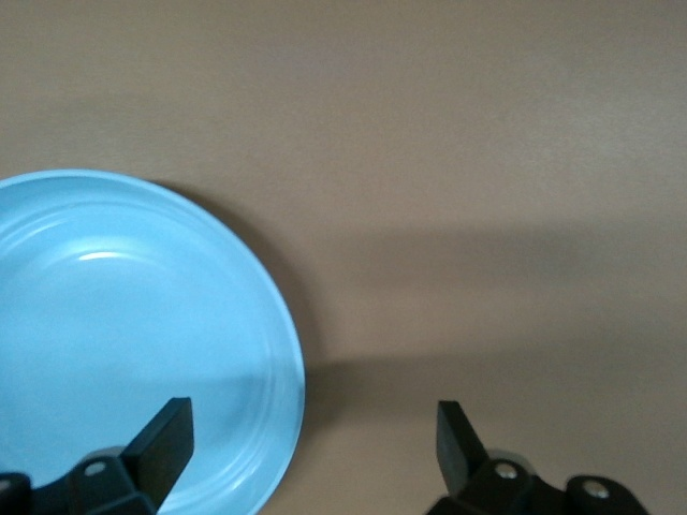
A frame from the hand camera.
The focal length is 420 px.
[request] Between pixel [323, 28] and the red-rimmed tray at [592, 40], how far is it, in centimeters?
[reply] no red-rimmed tray in view
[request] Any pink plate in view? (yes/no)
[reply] no
